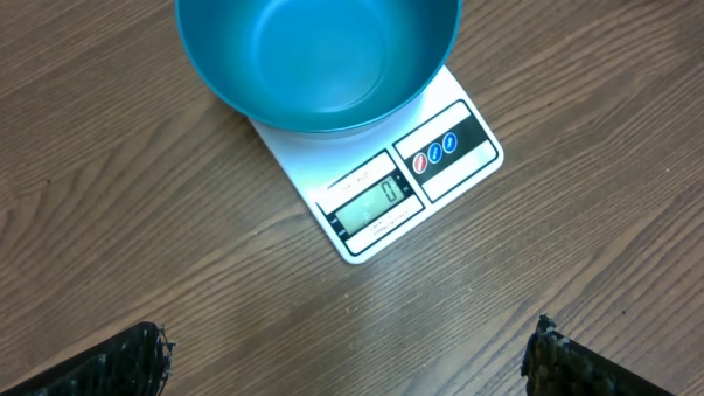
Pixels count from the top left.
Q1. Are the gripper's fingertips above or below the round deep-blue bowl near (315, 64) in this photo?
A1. below

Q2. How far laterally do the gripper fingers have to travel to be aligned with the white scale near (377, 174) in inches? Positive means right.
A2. +0.9

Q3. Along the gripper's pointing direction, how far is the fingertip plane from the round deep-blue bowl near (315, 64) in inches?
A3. 9.0

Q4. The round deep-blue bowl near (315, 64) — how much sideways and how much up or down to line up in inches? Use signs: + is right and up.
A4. -1.0, +1.8

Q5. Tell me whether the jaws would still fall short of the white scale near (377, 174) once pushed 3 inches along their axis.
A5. yep

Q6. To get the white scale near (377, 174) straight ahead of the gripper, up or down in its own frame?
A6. down

